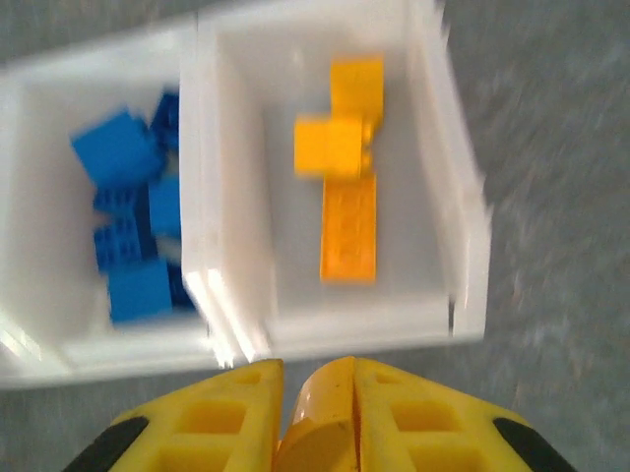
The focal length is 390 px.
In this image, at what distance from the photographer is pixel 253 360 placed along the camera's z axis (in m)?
0.20

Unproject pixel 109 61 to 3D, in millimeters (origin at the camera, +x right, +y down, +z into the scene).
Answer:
(-119, -97, 216)

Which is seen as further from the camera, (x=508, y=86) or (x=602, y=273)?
(x=508, y=86)

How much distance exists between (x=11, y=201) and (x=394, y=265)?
0.21m

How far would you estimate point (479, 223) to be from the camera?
0.495 feet

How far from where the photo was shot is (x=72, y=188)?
0.24 m

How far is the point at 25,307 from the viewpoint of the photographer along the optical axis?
0.661 feet

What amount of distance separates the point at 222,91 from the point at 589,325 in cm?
22.8

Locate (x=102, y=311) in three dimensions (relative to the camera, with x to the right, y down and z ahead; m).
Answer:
(-0.144, 0.052, 0.254)

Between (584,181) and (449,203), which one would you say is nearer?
(449,203)

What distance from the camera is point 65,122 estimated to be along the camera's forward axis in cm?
24.5

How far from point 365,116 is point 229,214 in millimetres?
112

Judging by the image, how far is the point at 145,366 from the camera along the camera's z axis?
213 mm

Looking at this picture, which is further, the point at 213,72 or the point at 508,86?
the point at 508,86

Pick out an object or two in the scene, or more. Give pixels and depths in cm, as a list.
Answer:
- yellow curved brick (310,433): 8.1 cm
- bin ahead (325,329): 18.9 cm

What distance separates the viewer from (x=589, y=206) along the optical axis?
0.22 m

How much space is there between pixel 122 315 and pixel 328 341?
121 millimetres

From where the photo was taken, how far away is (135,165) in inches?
9.00
